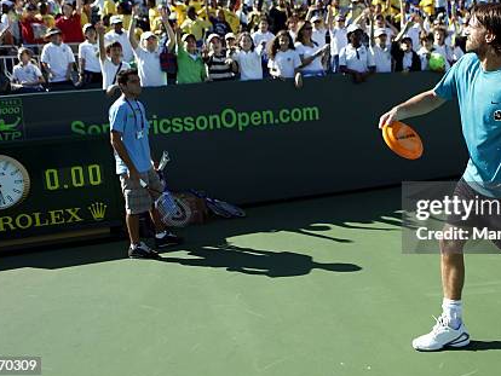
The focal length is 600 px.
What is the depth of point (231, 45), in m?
9.805
